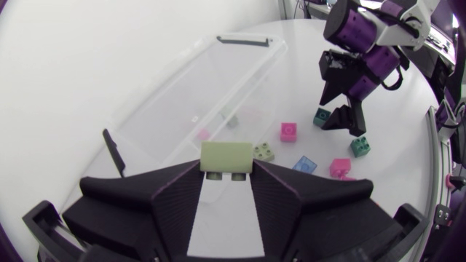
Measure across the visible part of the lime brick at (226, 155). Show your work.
True size ≈ 1.9 cm
Edge pixels: (226, 142), (226, 172)
Size in pixels = 172 − 142 = 30 px
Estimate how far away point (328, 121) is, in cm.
25.5
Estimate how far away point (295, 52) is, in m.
0.50
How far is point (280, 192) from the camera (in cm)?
5.3
